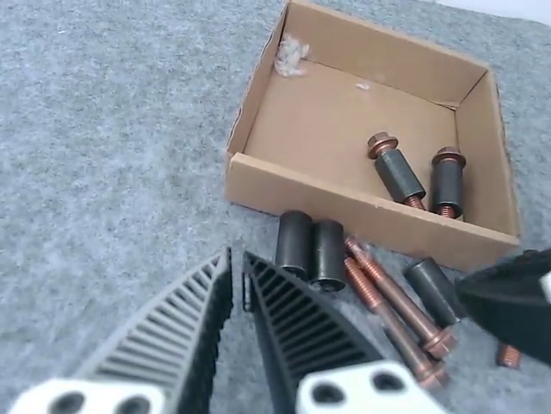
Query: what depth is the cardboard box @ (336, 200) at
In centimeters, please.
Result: Approximately 19.6 centimeters.
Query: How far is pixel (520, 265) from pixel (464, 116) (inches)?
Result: approx 6.8 inches
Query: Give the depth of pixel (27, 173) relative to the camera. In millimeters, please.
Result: That's 210 millimeters.
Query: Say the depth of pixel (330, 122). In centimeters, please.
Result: 27.3 centimeters from the camera.
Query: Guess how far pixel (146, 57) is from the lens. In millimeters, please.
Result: Looks like 277 millimeters.
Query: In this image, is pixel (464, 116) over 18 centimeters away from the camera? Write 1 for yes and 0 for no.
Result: 1
